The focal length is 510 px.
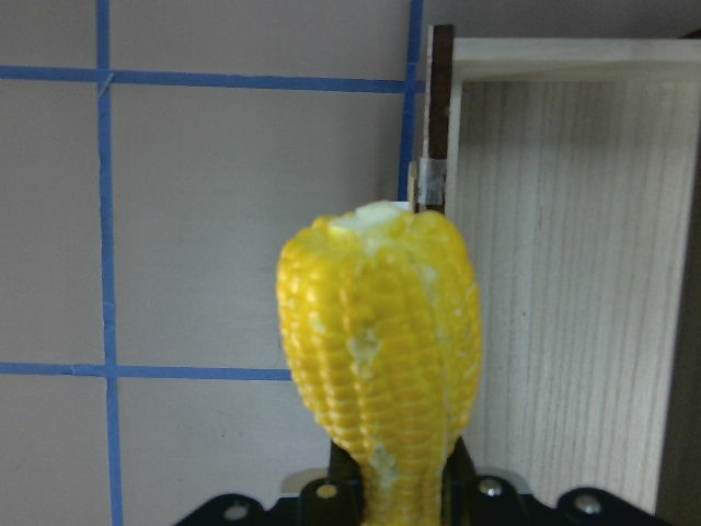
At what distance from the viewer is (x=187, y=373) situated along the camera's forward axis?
1.427 ft

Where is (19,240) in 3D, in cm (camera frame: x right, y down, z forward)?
(-27.6, -2.0, 41.8)

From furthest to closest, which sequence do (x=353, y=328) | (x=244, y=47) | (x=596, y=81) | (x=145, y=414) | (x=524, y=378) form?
(x=145, y=414) > (x=244, y=47) > (x=524, y=378) > (x=596, y=81) > (x=353, y=328)

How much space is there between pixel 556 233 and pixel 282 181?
0.216 meters

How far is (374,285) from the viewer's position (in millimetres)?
112

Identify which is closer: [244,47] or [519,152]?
[519,152]

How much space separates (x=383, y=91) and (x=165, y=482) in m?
0.385

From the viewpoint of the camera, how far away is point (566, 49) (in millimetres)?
233

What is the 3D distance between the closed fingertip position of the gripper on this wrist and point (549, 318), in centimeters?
18.9

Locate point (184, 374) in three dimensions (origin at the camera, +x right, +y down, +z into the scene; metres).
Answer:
(-0.145, 0.093, 0.435)

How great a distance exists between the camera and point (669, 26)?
0.400 metres

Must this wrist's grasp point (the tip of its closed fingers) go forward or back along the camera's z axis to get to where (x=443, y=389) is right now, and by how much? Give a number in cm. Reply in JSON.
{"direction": "back", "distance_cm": 4.1}

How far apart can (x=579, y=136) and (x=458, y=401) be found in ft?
0.727

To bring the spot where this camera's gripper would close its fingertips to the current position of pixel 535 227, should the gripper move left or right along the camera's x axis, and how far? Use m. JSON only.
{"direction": "right", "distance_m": 0.095}

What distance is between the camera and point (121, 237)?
418 mm

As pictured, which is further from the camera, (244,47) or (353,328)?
(244,47)

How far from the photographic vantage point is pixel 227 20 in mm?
394

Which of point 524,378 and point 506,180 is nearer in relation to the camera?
point 506,180

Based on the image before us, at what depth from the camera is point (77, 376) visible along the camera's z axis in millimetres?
435

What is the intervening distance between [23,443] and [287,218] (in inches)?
12.07

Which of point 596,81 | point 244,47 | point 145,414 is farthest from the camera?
point 145,414

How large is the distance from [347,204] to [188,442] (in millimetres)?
249

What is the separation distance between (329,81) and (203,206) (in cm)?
14.2

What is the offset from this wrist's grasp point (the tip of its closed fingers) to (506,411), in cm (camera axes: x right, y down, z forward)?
(8.5, 3.6, 16.3)

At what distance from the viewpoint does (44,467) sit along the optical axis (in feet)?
1.467

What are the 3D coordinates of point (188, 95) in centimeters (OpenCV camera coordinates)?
(-13.0, -13.4, 40.2)

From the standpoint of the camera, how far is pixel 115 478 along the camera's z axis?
1.474 ft
